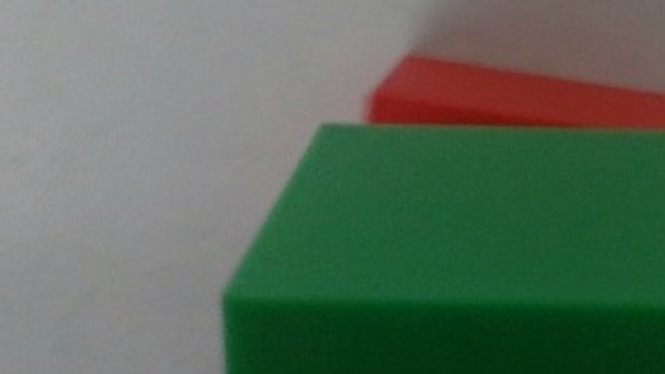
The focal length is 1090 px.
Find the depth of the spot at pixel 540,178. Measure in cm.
approximately 10.7 cm
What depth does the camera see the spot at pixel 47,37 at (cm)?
approximately 19.2 cm
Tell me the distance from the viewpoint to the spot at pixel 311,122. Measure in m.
approximately 0.188 m
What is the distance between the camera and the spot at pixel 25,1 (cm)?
approximately 19.1 cm
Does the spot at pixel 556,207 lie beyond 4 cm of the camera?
yes
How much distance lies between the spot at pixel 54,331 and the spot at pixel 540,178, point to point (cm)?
approximately 11.9 cm
